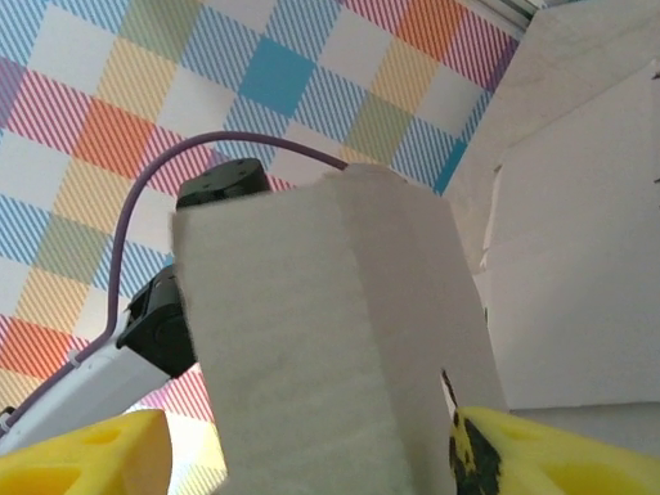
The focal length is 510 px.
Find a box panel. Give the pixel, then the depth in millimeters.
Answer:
[332, 370], 81 millimeters

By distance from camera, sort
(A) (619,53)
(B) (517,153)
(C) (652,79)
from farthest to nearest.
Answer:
(B) (517,153)
(A) (619,53)
(C) (652,79)

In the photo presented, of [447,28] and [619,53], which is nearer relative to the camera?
[619,53]

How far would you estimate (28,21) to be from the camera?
0.617m

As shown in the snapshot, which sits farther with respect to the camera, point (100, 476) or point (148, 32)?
point (148, 32)

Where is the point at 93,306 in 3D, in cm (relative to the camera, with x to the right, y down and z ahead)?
(-36.1, 9.0, 74.8)

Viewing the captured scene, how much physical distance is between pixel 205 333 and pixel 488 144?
0.704m

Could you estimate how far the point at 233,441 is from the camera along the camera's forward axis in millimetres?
77

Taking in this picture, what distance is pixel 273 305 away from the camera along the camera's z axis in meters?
0.081

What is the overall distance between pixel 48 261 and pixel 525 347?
0.641m

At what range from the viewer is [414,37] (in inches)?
29.77

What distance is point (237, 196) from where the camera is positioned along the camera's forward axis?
0.350 metres

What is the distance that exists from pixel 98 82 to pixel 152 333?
0.441 meters

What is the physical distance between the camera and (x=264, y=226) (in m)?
0.082

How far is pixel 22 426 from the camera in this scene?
41.6 centimetres

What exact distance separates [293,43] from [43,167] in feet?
1.285

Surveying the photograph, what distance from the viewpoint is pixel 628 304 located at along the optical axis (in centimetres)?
42.9

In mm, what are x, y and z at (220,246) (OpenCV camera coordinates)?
(-18, 0, 80)
